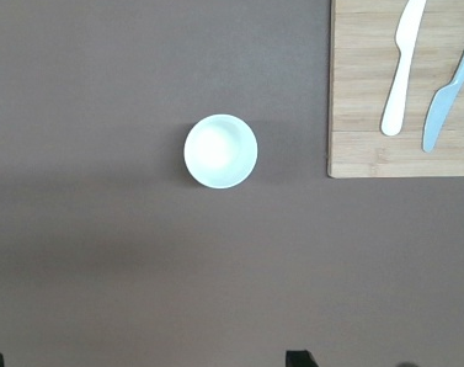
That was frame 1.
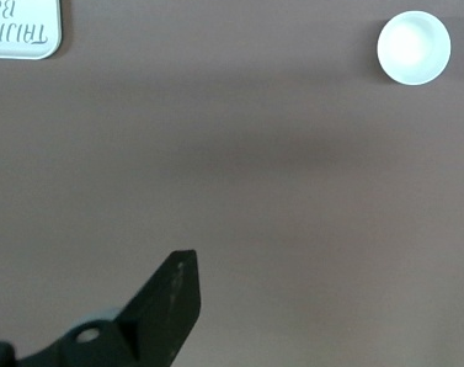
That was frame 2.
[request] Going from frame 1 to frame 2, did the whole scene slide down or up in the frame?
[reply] Up
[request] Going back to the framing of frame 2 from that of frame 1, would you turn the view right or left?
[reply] Left
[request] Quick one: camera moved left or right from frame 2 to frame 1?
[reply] Right
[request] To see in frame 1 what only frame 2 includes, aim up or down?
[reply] Down
